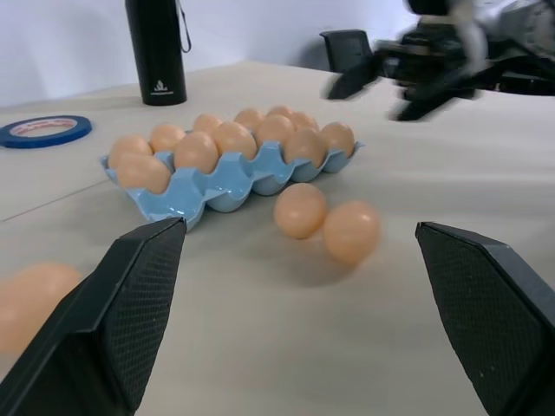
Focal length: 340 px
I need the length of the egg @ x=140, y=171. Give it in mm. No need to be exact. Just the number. 42
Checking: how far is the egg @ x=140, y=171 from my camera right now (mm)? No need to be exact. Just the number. 270
